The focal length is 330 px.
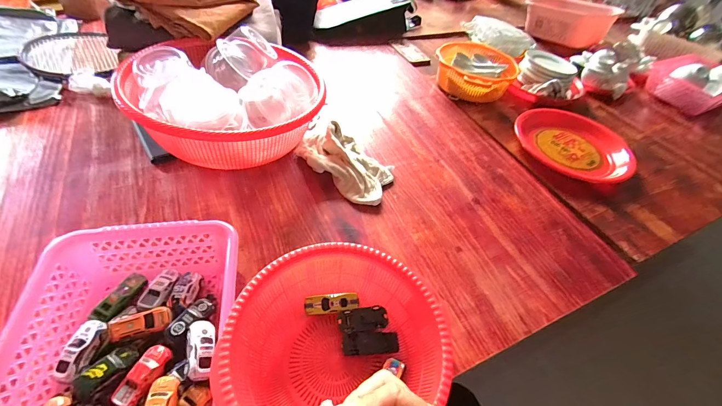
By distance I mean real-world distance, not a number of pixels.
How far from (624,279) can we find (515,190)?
22.7 centimetres

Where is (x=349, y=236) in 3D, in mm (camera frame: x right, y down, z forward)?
(-18, 55, 547)

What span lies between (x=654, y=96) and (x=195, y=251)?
4.217 ft

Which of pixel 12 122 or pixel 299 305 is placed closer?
pixel 299 305

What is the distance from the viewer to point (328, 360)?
41.8 centimetres

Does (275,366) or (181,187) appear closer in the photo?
(275,366)

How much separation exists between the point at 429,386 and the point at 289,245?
283mm

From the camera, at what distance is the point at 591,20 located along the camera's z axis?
3.636 ft

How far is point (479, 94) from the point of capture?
2.686 ft

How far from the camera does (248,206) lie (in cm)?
57.0

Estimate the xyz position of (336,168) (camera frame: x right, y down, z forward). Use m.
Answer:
(-0.044, -0.063, 0.608)

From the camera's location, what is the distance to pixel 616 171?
750mm

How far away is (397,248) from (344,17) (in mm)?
849

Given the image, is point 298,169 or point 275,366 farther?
point 298,169

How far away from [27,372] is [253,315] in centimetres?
22.2

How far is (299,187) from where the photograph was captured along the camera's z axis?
0.614 m

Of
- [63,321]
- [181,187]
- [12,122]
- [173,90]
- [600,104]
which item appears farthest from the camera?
[600,104]

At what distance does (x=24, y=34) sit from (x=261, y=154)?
30.09 inches

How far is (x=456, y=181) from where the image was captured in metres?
0.661

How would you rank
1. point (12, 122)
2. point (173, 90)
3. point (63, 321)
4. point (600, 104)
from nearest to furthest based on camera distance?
1. point (63, 321)
2. point (173, 90)
3. point (12, 122)
4. point (600, 104)

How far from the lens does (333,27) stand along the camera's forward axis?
1.059m

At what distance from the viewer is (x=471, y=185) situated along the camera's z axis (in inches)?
25.99

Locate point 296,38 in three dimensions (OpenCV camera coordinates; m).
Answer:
(-0.183, -0.468, 0.947)
